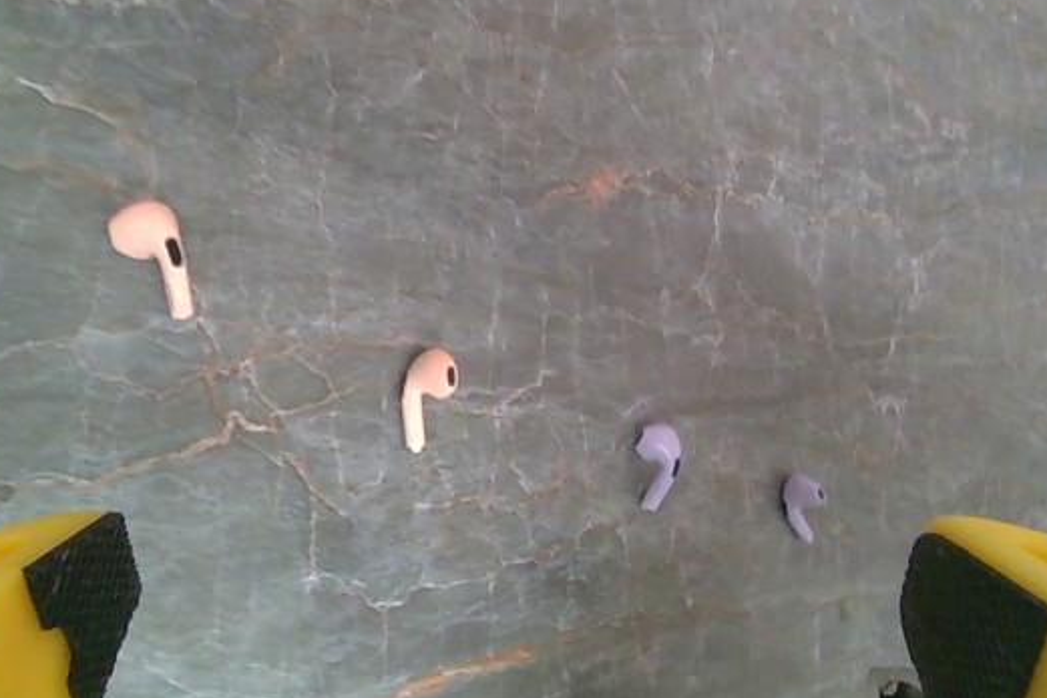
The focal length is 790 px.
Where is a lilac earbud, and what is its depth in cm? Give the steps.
Position in the image: (660, 459)
Edges: (659, 423), (659, 505)
Size in pixels = 505 − 423 = 82 px
Actual size ≈ 3.1 cm
Distance = focal length × actual size / size in pixels = 790 × 3.1 / 82 = 29.9 cm
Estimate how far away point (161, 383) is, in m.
0.212
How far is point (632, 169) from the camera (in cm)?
30.3
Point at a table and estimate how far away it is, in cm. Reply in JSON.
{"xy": [682, 17], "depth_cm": 31.9}
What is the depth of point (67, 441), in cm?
20.0
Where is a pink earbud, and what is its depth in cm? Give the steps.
Position in the image: (151, 252)
Edges: (124, 208), (190, 284)
Size in pixels = √((190 − 124)² + (284 − 208)²) = 101 px
Actual size ≈ 2.5 cm
Distance = focal length × actual size / size in pixels = 790 × 2.5 / 101 = 19.6 cm
